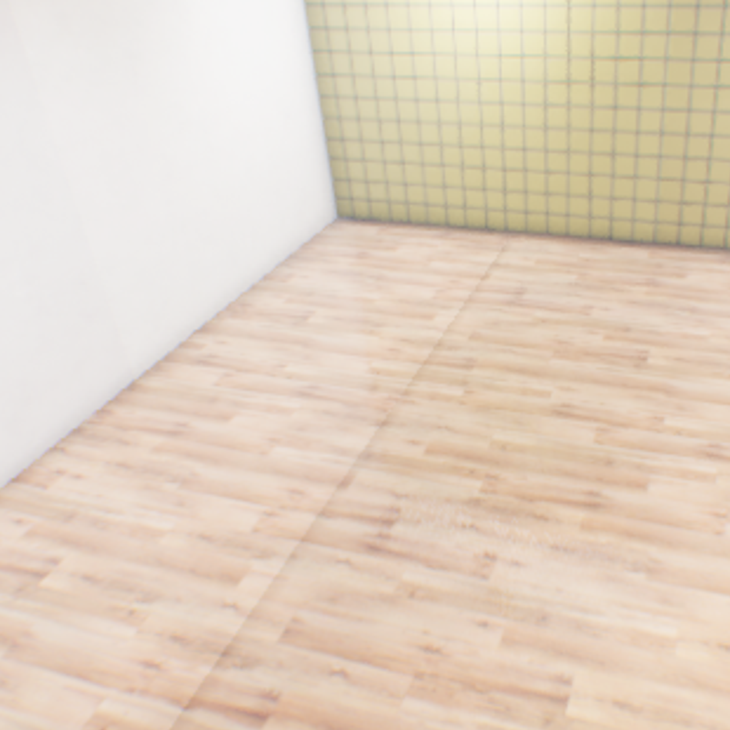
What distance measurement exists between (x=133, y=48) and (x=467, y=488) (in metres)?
4.05

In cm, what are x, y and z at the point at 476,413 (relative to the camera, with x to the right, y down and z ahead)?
(84, 34, 546)

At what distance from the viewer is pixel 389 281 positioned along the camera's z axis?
7.45m

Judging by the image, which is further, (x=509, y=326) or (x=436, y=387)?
(x=509, y=326)

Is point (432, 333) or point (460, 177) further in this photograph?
point (460, 177)

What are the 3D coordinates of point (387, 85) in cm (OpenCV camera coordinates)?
(27, -293, 781)

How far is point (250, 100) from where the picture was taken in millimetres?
7196

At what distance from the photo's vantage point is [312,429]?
18.4 ft

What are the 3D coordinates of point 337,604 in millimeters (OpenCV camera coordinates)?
(-102, 1269, 4240)

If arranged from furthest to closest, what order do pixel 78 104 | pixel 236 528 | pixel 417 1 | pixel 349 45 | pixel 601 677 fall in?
pixel 349 45, pixel 417 1, pixel 78 104, pixel 236 528, pixel 601 677

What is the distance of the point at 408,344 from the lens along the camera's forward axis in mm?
6394

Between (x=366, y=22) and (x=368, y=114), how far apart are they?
93 centimetres

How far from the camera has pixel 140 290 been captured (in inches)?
250

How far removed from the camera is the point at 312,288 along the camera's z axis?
24.7 ft

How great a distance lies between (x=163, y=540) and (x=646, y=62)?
5.62 metres

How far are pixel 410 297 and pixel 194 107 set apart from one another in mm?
2447

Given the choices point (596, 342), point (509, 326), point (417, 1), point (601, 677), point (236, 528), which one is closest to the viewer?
point (601, 677)

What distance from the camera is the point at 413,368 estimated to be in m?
6.08

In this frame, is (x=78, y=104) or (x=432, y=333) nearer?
(x=78, y=104)

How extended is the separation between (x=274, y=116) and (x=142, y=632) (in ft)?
16.5

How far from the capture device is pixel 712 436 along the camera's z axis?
483cm

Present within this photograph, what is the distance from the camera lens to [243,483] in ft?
17.1

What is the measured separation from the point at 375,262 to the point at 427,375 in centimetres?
225
